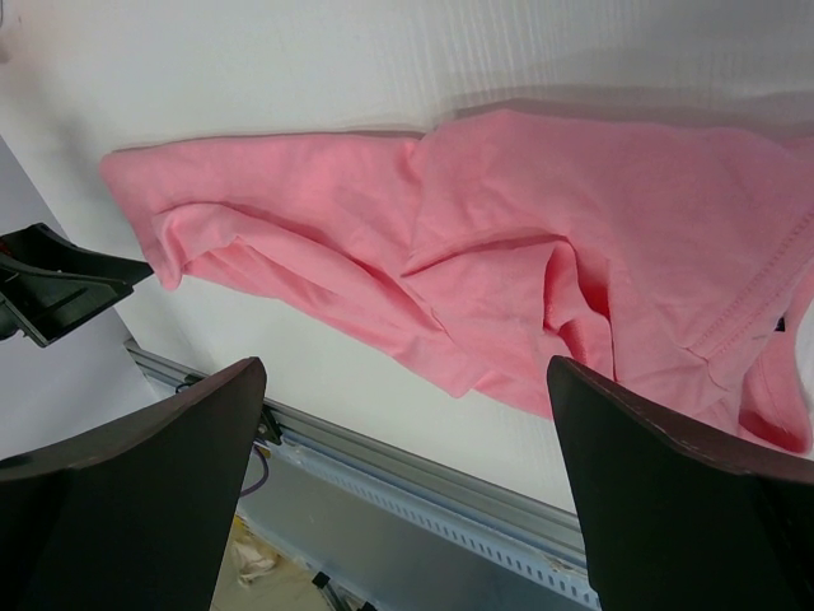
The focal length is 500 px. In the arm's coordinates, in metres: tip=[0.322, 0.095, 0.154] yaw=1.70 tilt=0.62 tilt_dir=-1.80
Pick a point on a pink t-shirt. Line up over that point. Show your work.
Pink t-shirt: pixel (508, 267)
Where the gripper would land: (546, 219)
Offset right in the image ~ -0.013 m
Offset up in the image ~ -0.027 m
Image right, in the arm's axes = (cos(yaw), sin(yaw)) = (cos(1.70), sin(1.70)) = (-0.129, 0.992)
Image up, in the arm's axes = (-sin(yaw), cos(yaw)) = (-0.992, -0.129)
Move = offset right * image right + offset up * image up = -0.013 * (-0.129, 0.992) + (-0.027) * (-0.992, -0.129) = (0.028, -0.009) m
Goal = tip + move = (0.322, 0.095) + (0.028, -0.009) = (0.350, 0.086) m
Length of the move = sqrt(0.028**2 + (-0.009)**2) = 0.029 m
Lined up already (within 0.02 m)? 0.029 >= 0.02, so no
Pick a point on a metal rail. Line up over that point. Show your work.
Metal rail: pixel (420, 490)
Where the gripper would land: (546, 219)
Offset right in the image ~ -0.092 m
Offset up in the image ~ -0.359 m
Image right, in the arm's axes = (cos(yaw), sin(yaw)) = (cos(1.70), sin(1.70)) = (-0.129, 0.992)
Image up, in the arm's axes = (-sin(yaw), cos(yaw)) = (-0.992, -0.129)
Move = offset right * image right + offset up * image up = -0.092 * (-0.129, 0.992) + (-0.359) * (-0.992, -0.129) = (0.368, -0.045) m
Goal = tip + move = (0.322, 0.095) + (0.368, -0.045) = (0.690, 0.050) m
Length of the move = sqrt(0.368**2 + (-0.045)**2) = 0.371 m
Lined up already (within 0.02 m)? 0.371 >= 0.02, so no
